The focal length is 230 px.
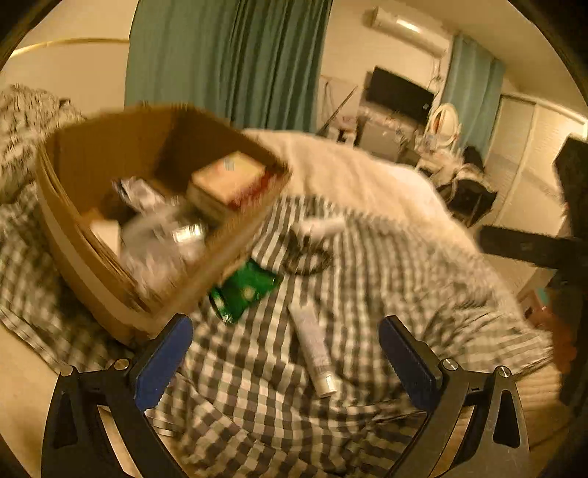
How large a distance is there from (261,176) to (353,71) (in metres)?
2.396

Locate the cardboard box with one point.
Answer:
(110,294)

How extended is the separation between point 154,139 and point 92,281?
0.948ft

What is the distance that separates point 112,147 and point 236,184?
7.65 inches

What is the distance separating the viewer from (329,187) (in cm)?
51.9

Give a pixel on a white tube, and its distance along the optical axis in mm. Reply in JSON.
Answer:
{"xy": [314, 350], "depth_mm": 213}

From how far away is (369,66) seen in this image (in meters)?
1.641

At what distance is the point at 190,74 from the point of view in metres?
1.205

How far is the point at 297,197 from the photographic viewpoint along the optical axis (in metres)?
0.461

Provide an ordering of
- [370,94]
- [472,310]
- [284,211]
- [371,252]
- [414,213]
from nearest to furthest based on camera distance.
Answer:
[472,310] → [371,252] → [284,211] → [414,213] → [370,94]

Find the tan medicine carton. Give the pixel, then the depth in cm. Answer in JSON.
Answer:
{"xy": [226, 180], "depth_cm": 24.4}

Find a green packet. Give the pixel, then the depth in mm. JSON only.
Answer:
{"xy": [244, 290], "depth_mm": 253}

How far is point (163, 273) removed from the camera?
176 mm

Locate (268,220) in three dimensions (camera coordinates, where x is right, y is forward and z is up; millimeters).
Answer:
(-32, 415, 56)

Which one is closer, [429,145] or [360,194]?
[360,194]

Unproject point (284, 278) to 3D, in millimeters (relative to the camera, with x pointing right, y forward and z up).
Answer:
(-2, 309, -38)

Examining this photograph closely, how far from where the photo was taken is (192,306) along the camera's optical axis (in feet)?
0.681

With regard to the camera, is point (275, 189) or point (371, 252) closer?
point (275, 189)

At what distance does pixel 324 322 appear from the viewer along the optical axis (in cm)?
26.0

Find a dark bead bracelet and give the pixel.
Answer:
(307, 259)

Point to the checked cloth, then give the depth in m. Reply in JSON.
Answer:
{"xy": [257, 404], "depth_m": 0.174}

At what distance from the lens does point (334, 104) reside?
1.982 meters

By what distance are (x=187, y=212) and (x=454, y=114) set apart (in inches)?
112.61
